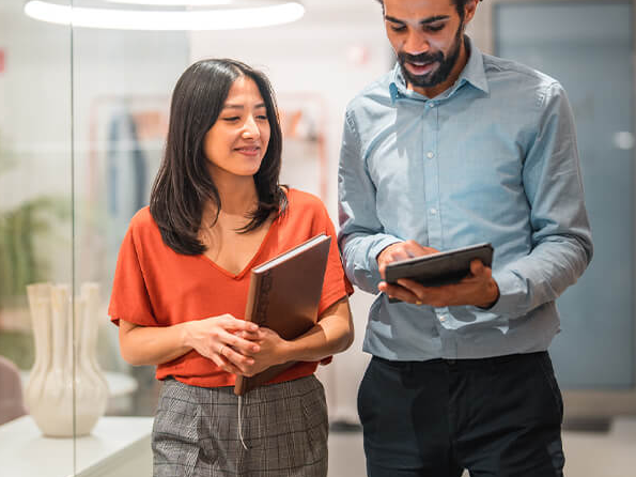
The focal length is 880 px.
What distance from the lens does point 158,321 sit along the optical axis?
1.58 m

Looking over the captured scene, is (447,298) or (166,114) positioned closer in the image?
(447,298)

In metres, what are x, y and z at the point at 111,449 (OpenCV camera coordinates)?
(-0.54, 0.56, 2.36)

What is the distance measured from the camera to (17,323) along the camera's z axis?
229 centimetres

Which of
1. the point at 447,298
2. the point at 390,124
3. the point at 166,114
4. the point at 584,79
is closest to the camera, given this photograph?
the point at 447,298

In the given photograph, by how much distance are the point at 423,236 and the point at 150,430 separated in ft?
4.47

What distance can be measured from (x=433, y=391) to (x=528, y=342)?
0.18 metres

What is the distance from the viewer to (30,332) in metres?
2.29

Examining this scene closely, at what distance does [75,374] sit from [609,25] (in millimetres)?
3584

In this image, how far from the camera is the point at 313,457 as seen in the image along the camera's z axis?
156 cm

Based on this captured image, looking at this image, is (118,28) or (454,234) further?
(118,28)

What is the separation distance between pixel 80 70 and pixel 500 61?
4.31 ft

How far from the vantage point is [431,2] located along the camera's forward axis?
4.69ft

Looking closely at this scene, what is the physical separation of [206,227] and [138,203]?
1.41 metres

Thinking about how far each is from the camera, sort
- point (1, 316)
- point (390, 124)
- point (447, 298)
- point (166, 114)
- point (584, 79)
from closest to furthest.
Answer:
point (447, 298) < point (390, 124) < point (1, 316) < point (166, 114) < point (584, 79)

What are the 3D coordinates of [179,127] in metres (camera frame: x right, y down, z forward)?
(-0.25, -0.20, 1.56)

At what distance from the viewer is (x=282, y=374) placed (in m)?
1.57

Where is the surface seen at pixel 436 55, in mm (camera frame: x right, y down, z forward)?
(200, -309, 1462)

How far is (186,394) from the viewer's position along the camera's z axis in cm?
154

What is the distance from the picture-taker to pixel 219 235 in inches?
62.0

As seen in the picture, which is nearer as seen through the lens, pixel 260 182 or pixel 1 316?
pixel 260 182

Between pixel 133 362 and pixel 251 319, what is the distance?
28 cm

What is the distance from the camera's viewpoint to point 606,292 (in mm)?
4756
